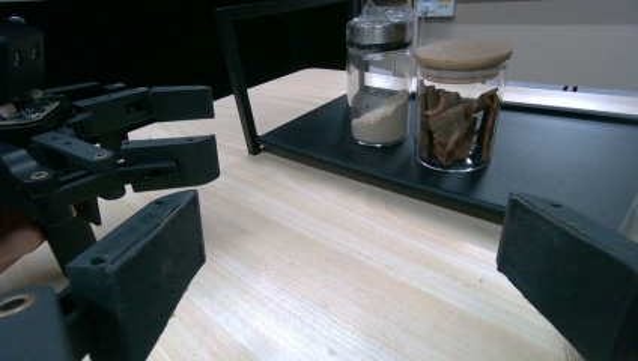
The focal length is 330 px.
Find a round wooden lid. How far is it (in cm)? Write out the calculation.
Location: (461, 56)
Endpoints: (414, 55), (510, 55)
Apparent size = 510 - 414 = 96 px
Actual size ≈ 6.3 cm
Depth = focal length × actual size / apparent size = 330 × 6.3 / 96 = 21.7 cm
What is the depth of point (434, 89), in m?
0.240
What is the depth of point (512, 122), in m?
0.326
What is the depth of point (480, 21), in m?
1.438
